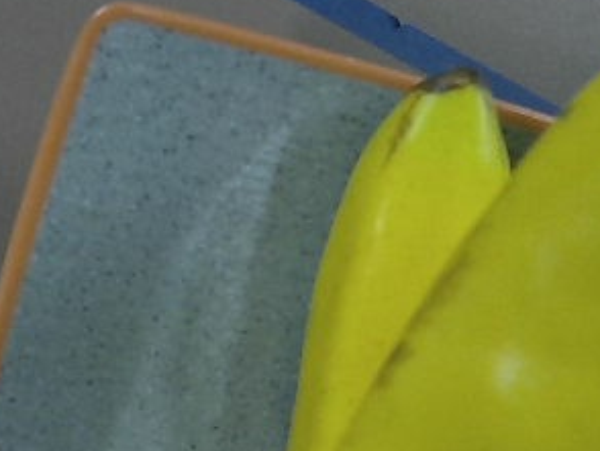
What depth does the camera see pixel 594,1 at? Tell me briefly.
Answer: 28.2 cm or so.
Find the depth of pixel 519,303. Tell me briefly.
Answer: Estimated at 13.4 cm.
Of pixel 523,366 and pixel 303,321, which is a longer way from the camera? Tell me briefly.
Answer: Farther: pixel 303,321
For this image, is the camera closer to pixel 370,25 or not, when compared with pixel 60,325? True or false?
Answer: false
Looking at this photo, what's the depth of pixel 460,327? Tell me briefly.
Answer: It's about 13.6 cm away.
